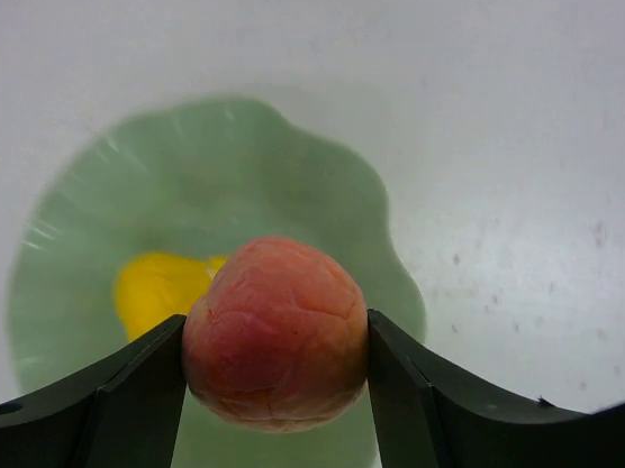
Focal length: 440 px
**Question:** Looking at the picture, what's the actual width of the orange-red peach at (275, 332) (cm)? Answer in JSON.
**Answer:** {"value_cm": 5}

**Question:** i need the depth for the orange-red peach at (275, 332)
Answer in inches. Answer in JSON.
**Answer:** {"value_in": 5}

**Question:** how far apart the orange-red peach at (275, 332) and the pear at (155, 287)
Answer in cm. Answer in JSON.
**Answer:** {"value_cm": 14}

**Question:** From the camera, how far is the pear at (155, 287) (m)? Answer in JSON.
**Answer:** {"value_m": 0.24}

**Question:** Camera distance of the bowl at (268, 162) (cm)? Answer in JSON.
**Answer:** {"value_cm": 25}

